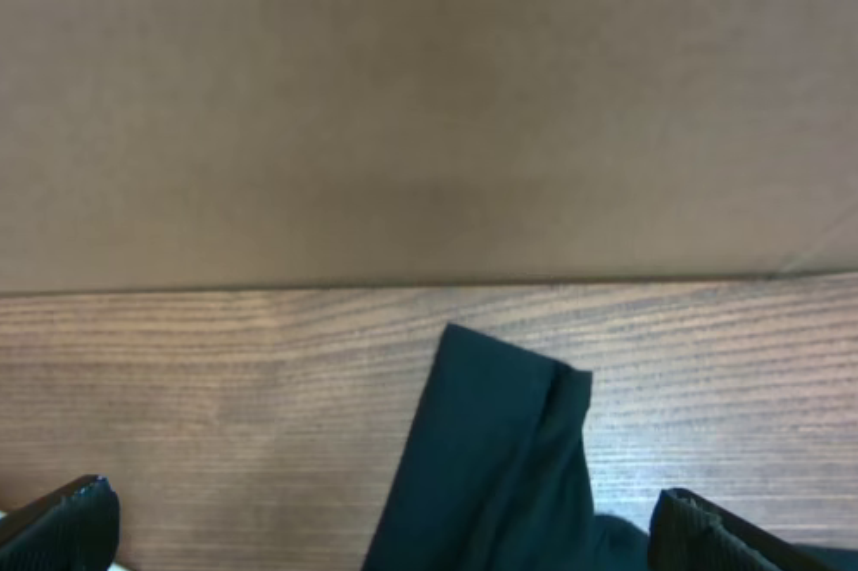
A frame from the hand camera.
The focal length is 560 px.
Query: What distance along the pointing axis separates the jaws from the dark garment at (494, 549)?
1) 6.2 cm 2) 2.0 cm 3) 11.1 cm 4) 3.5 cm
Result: 3)
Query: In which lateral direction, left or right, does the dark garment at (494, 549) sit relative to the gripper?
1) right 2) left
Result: 1)
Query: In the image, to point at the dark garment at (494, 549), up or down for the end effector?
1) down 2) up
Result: 1)
